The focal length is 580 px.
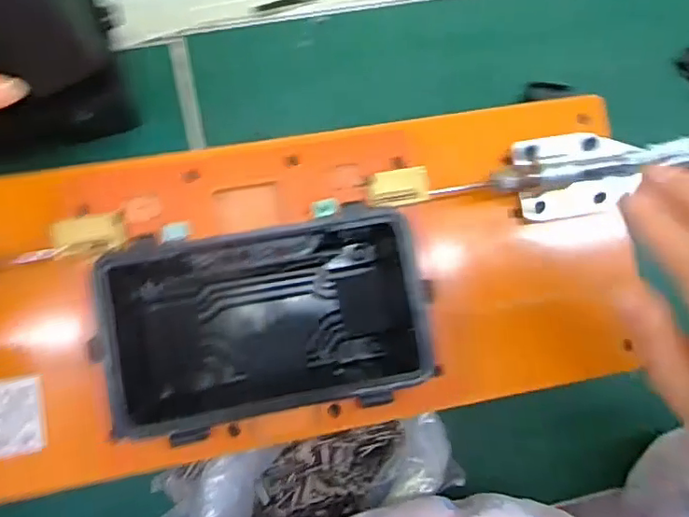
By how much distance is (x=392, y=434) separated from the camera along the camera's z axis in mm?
407

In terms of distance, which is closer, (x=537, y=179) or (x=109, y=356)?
(x=109, y=356)

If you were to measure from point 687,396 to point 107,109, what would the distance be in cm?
36.0

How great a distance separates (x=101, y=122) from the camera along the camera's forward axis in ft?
1.205

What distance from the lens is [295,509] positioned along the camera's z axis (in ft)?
1.317

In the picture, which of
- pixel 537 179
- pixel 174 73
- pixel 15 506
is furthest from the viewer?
pixel 174 73

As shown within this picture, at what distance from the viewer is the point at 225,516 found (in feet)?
1.205

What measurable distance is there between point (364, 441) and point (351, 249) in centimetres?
13.6

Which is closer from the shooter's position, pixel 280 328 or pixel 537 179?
pixel 537 179

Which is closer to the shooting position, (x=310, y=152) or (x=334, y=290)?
(x=310, y=152)

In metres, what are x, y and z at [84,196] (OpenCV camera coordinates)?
(-0.148, -0.035, 0.329)

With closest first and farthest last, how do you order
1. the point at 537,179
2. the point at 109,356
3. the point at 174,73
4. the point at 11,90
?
1. the point at 11,90
2. the point at 109,356
3. the point at 537,179
4. the point at 174,73

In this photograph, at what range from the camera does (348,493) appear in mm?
405

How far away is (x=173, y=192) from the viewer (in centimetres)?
32.0

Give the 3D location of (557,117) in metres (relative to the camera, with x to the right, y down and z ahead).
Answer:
(0.137, -0.091, 0.371)

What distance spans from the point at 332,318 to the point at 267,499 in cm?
13.3

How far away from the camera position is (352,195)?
0.324 metres

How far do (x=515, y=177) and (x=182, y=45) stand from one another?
0.262 m

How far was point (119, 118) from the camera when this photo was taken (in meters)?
0.381

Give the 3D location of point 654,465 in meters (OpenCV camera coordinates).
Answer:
(0.212, 0.141, 0.395)

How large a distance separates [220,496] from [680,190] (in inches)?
12.16

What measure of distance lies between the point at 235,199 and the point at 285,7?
0.635 feet

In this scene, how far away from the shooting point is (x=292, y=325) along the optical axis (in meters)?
0.382
